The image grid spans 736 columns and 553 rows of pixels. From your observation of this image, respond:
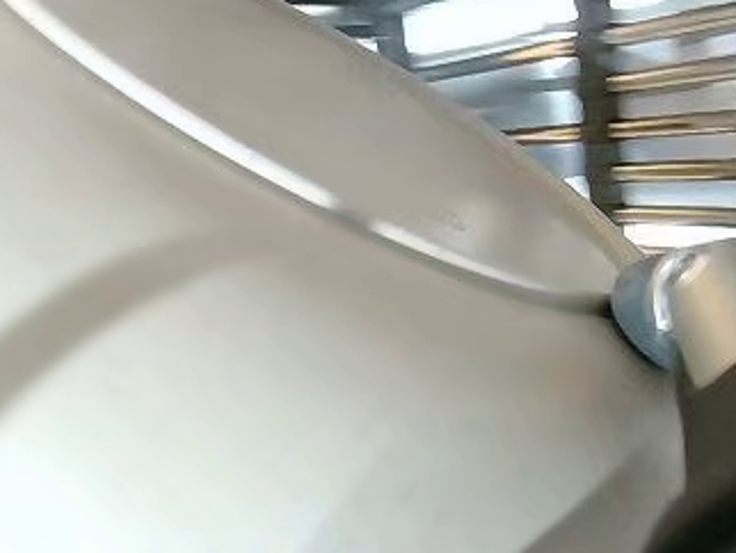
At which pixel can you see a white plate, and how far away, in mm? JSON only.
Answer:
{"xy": [165, 334], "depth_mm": 71}

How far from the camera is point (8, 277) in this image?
0.232 ft

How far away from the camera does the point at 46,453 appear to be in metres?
0.066

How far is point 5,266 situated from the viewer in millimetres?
71

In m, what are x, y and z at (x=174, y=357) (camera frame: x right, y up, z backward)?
(-0.019, -0.008, -0.071)

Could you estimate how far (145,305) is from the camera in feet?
0.237

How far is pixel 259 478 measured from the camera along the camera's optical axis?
6.8 cm

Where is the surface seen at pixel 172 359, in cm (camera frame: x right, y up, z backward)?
(-1.9, -0.9, -7.0)

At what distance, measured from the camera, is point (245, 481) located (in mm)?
68

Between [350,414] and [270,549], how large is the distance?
0.61 inches

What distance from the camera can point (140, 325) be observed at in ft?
0.234

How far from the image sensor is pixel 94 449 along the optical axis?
6.6 cm
